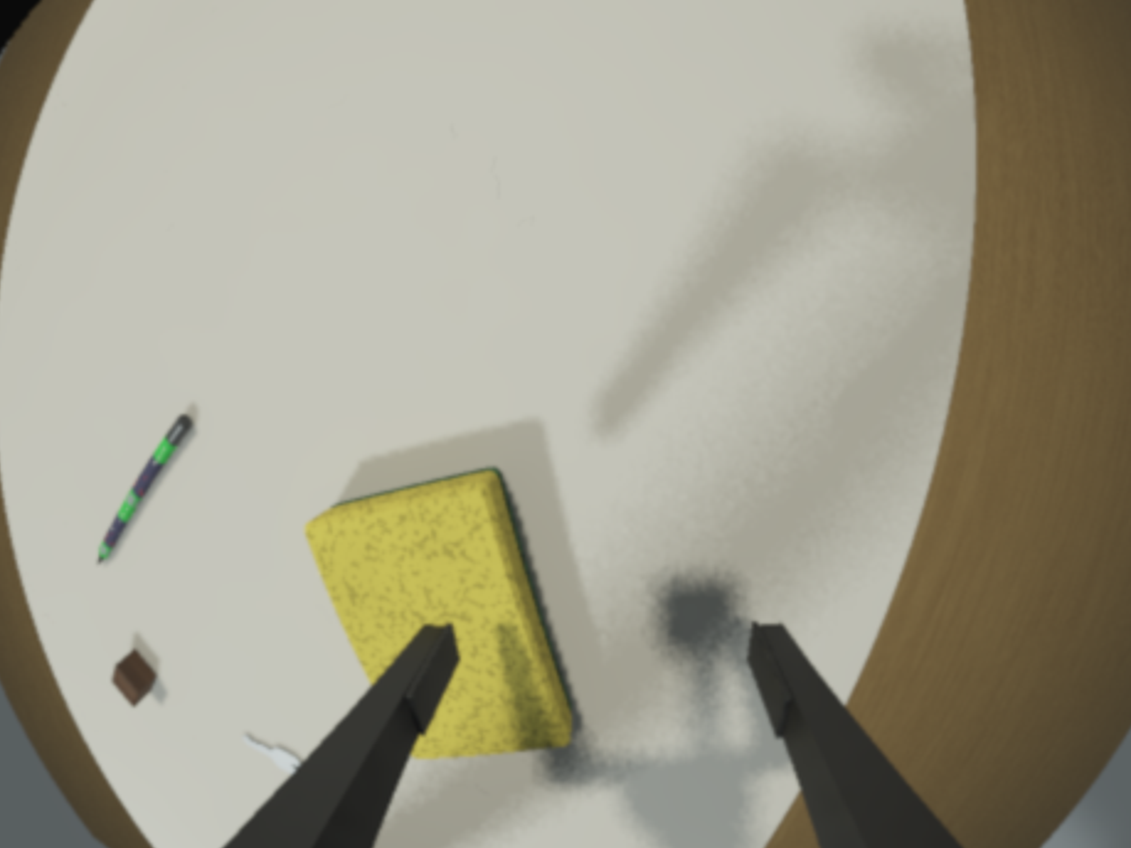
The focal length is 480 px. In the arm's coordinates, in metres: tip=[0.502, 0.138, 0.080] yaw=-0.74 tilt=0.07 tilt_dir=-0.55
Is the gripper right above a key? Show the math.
Key: pixel (277, 753)
Going straight down, the gripper lands at: (595, 543)
Error right in the image ≈ -0.191 m
Error up in the image ≈ -0.127 m
Image right, in the arm's axes = (cos(yaw), sin(yaw)) = (cos(-0.74), sin(-0.74)) = (0.738, -0.674)
Image up, in the arm's axes = (-sin(yaw), cos(yaw)) = (0.674, 0.738)
Move = error right × image right + error up × image up = -0.191 × (0.738, -0.674) + (-0.127) × (0.674, 0.738) = (-0.227, 0.035) m
Target = tip + move = (0.502, 0.138) + (-0.227, 0.035) = (0.275, 0.173) m
Length of the move = √((-0.227)² + 0.035²) = 0.230 m
Lined up (within 0.02 m)? 0.230 ≥ 0.02, so no
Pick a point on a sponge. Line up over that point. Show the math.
Sponge: pixel (442, 580)
Going straight down, the gripper lands at: (595, 543)
Error right in the image ≈ -0.051 m
Error up in the image ≈ -0.002 m
Image right, in the arm's axes = (cos(yaw), sin(yaw)) = (cos(-0.74), sin(-0.74)) = (0.738, -0.674)
Image up, in the arm's axes = (-sin(yaw), cos(yaw)) = (0.674, 0.738)
Move = error right × image right + error up × image up = -0.051 × (0.738, -0.674) + (-0.002) × (0.674, 0.738) = (-0.039, 0.033) m
Target = tip + move = (0.502, 0.138) + (-0.039, 0.033) = (0.463, 0.171) m
Length of the move = √((-0.039)² + 0.033²) = 0.051 m
Lined up to begin with (within 0.02 m)? 0.051 ≥ 0.02, so no
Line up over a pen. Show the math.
Pen: pixel (144, 484)
Going straight down, the gripper lands at: (595, 543)
Error right in the image ≈ -0.217 m
Error up in the image ≈ 0.033 m
Image right, in the arm's axes = (cos(yaw), sin(yaw)) = (cos(-0.74), sin(-0.74)) = (0.738, -0.674)
Image up, in the arm's axes = (-sin(yaw), cos(yaw)) = (0.674, 0.738)
Move = error right × image right + error up × image up = -0.217 × (0.738, -0.674) + 0.033 × (0.674, 0.738) = (-0.138, 0.171) m
Target = tip + move = (0.502, 0.138) + (-0.138, 0.171) = (0.364, 0.309) m
Length of the move = √((-0.138)² + 0.171²) = 0.220 m
Lined up to begin with (within 0.02 m)? 0.220 ≥ 0.02, so no
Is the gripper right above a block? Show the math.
Block: pixel (134, 676)
Going straight down, the gripper lands at: (595, 543)
Error right in the image ≈ -0.287 m
Error up in the image ≈ -0.080 m
Image right, in the arm's axes = (cos(yaw), sin(yaw)) = (cos(-0.74), sin(-0.74)) = (0.738, -0.674)
Image up, in the arm's axes = (-sin(yaw), cos(yaw)) = (0.674, 0.738)
Move = error right × image right + error up × image up = -0.287 × (0.738, -0.674) + (-0.080) × (0.674, 0.738) = (-0.266, 0.134) m
Target = tip + move = (0.502, 0.138) + (-0.266, 0.134) = (0.236, 0.272) m
Length of the move = √((-0.266)² + 0.134²) = 0.298 m
Lined up (within 0.02 m)? 0.298 ≥ 0.02, so no
